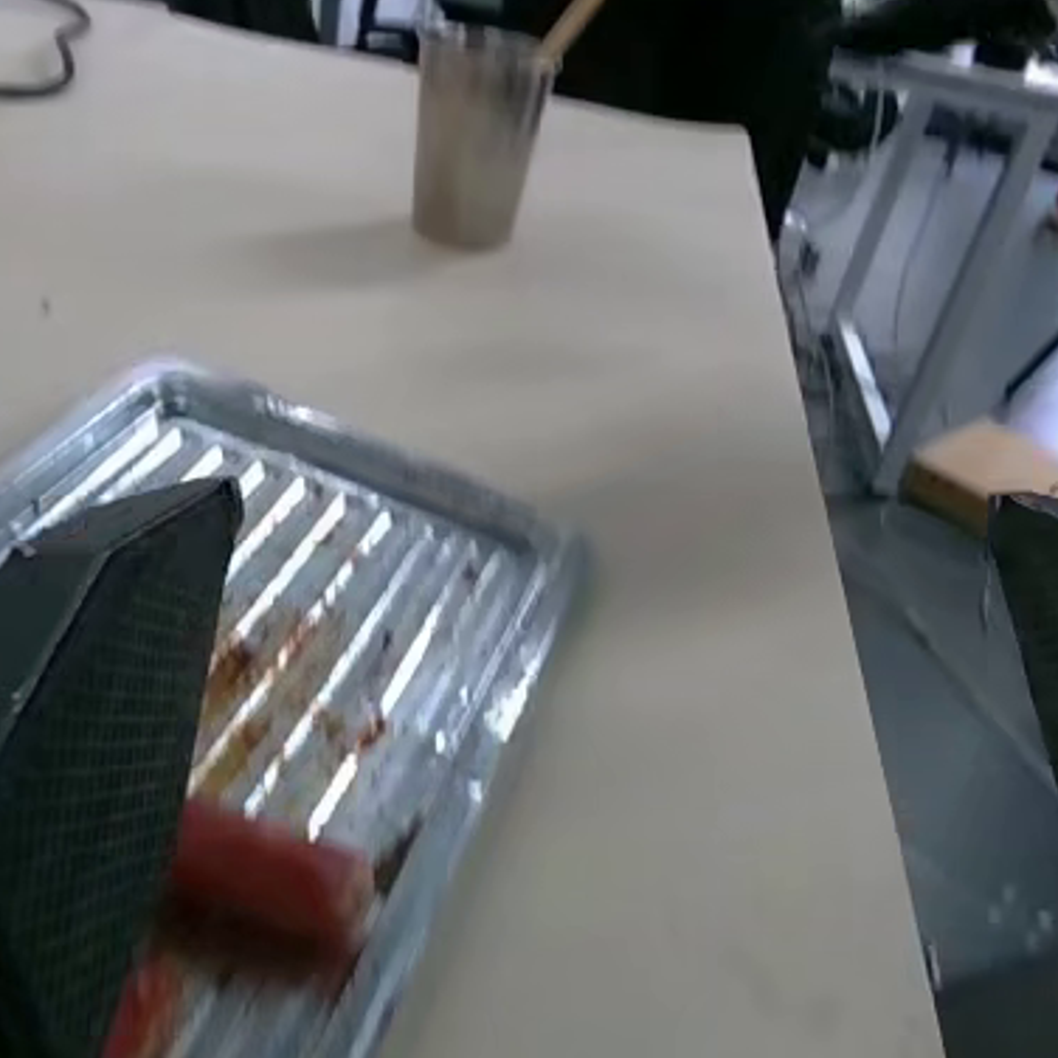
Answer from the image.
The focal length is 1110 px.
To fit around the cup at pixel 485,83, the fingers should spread 5.1 cm.
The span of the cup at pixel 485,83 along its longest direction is 9.4 cm.
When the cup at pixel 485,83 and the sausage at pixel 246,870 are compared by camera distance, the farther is the cup.
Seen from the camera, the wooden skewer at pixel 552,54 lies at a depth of 48.7 cm.
